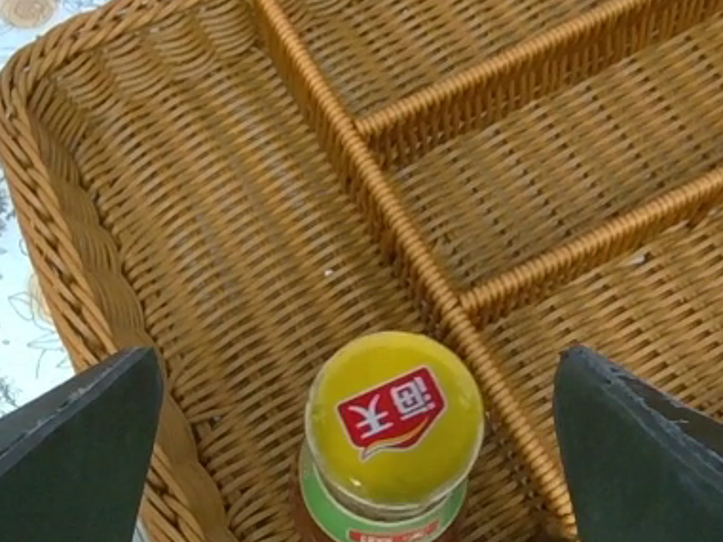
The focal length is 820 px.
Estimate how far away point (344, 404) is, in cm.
15.2
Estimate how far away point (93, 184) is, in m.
0.373
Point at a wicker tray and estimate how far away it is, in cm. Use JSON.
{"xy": [602, 95], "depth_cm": 39.3}
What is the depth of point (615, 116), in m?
0.390
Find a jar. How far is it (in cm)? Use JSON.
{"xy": [397, 398], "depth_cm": 15.1}
